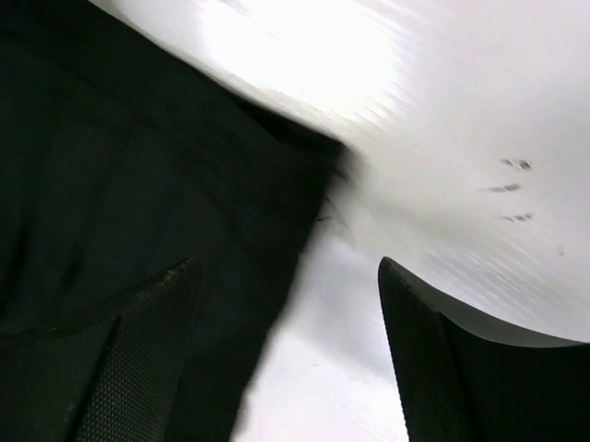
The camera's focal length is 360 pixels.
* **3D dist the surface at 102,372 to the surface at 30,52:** 224 mm
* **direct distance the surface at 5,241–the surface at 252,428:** 219 mm
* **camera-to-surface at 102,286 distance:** 242 mm
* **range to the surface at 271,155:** 178 mm
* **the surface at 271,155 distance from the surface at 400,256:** 80 mm
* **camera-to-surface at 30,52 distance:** 213 mm
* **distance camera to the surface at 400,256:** 174 mm
